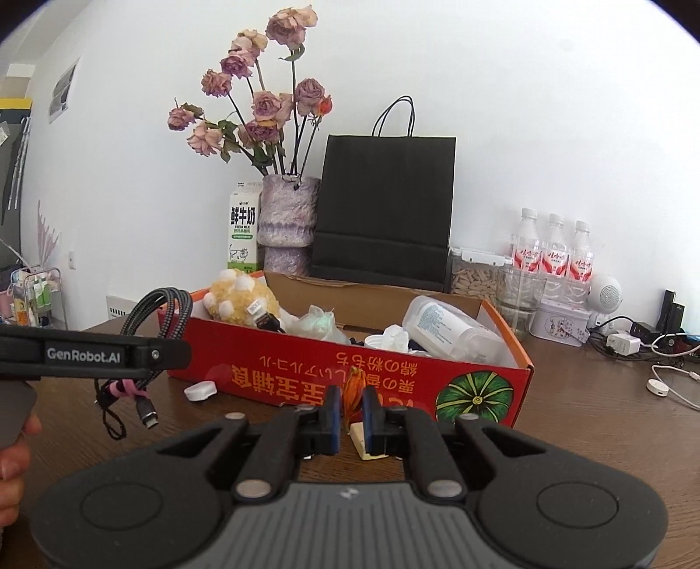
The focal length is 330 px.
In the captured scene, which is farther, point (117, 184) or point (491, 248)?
point (117, 184)

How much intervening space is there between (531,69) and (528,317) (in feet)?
1.801

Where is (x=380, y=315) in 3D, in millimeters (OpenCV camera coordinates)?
(41, -1, 455)

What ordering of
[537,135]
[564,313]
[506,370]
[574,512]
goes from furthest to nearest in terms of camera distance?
[537,135], [564,313], [506,370], [574,512]

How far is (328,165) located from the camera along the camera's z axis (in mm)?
575

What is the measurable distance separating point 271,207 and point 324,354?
0.471 metres

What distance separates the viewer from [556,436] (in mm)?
238

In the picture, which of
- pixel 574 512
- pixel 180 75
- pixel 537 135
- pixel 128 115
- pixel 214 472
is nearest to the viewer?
pixel 574 512

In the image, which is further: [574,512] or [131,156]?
[131,156]

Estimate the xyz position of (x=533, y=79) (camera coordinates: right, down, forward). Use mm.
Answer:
(394, -510, 478)

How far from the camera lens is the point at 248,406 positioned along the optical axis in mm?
262

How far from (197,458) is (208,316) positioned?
30.4cm

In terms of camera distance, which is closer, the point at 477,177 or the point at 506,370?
the point at 506,370

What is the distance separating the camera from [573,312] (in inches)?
18.43

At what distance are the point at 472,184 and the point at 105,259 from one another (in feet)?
4.262

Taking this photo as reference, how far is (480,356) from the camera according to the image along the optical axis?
0.268 m

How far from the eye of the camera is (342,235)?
0.595 m

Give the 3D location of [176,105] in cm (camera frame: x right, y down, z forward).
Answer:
(-53.9, -64.8, 73.6)

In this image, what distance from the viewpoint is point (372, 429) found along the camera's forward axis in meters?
0.091

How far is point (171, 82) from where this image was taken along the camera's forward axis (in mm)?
730

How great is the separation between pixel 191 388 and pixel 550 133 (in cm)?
75.5

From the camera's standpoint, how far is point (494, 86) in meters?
0.513

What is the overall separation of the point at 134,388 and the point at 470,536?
0.212m
